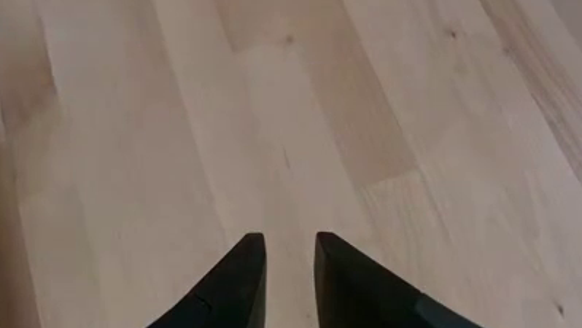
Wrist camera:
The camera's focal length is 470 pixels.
The spot at pixel (210, 3) vs the spot at pixel (490, 263): how much deeper into the scene is the first? Report lengths in cm.
Something like 5.7 cm.
The spot at pixel (13, 232) vs the spot at pixel (228, 263): how much deeper into the scene is the first? Report lengths in cm.
Something like 23.5 cm.
Depth estimate for the spot at pixel (391, 217), please. Report lengths in cm.
Approximately 32.4 cm.
How far is the spot at pixel (183, 105) from me, looking through this camera? Report lengths in cm.
It's 34.8 cm away.
How far from the camera would you say the spot at pixel (56, 149) is? Report lengths in cm.
Maybe 33.9 cm.
Estimate the distance that separates the spot at pixel (210, 3) and the spot at pixel (56, 149). Report lengths in cm.
Close to 16.5 cm.
